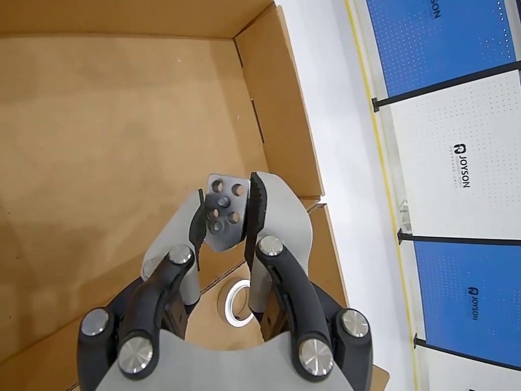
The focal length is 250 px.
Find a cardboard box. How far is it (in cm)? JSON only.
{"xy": [99, 69], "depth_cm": 19.4}
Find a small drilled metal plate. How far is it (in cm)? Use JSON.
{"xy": [225, 200], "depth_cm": 12.1}
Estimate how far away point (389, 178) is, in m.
2.504
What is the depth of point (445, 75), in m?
1.959
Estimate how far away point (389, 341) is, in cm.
232.5
